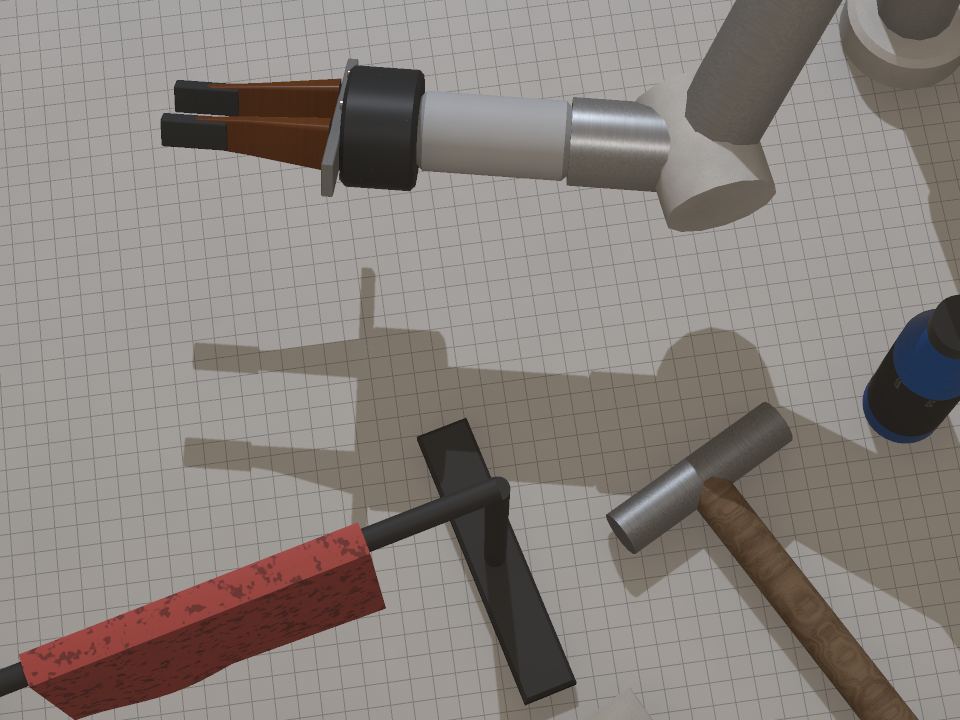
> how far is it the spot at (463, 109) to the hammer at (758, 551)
28.6 centimeters
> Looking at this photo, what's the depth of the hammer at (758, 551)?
103.2 centimeters
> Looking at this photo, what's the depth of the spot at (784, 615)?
102.9 centimeters
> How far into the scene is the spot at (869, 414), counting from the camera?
107.3 centimeters
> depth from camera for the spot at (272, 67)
115.0 centimeters
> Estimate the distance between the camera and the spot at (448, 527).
106.2 centimeters
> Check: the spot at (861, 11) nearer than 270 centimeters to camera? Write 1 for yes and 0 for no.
1
